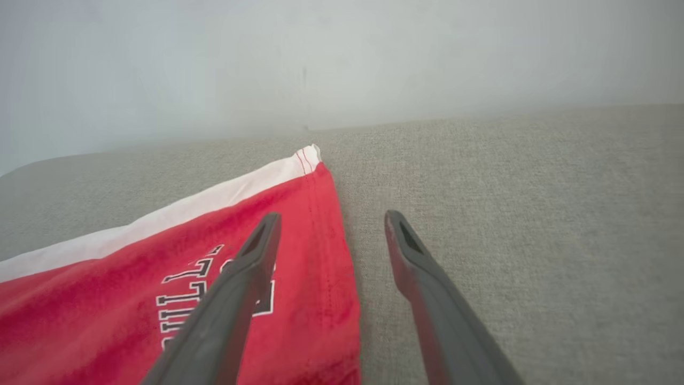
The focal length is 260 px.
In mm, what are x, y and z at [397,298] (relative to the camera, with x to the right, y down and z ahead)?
(29, 46, 143)

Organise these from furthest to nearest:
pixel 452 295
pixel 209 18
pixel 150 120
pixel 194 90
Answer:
pixel 150 120, pixel 194 90, pixel 209 18, pixel 452 295

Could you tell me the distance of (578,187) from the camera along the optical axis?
166 mm

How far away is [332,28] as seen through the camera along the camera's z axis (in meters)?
0.312

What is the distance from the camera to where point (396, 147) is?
23.6cm

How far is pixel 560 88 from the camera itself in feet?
1.024

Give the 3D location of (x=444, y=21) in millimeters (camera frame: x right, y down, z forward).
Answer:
(112, -214, 286)

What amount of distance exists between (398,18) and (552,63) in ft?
0.611

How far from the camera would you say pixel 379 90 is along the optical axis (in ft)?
1.177

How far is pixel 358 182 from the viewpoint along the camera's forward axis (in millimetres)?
214

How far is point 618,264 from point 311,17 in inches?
14.26

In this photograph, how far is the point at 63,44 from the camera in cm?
37.8

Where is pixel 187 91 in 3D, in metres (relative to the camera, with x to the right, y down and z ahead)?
(-0.248, -0.195, 0.409)

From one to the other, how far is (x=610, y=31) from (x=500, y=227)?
0.296 meters

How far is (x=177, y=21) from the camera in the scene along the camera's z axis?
331 millimetres

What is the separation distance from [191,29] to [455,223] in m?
0.408

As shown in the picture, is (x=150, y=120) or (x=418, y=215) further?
(x=150, y=120)

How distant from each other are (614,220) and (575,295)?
0.199 feet

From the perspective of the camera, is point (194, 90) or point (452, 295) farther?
point (194, 90)

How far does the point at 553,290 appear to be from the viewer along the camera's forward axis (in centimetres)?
12.9

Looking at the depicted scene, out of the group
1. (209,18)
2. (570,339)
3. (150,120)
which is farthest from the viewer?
(150,120)

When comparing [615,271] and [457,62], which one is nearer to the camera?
[615,271]

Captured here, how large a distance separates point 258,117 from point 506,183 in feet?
1.231
